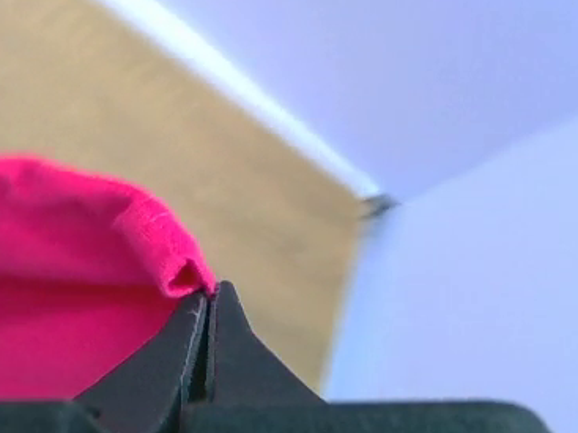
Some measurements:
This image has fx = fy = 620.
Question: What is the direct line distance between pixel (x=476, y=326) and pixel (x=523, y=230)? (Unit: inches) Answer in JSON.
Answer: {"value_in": 4.1}

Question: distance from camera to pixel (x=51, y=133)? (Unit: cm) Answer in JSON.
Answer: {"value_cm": 55.7}

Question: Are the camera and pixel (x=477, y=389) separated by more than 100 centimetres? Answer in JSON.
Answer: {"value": false}

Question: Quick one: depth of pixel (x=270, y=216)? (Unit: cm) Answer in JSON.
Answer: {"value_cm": 68.7}

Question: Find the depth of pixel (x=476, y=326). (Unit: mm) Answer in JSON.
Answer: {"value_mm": 588}

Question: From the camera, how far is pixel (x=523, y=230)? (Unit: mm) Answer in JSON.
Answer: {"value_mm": 609}

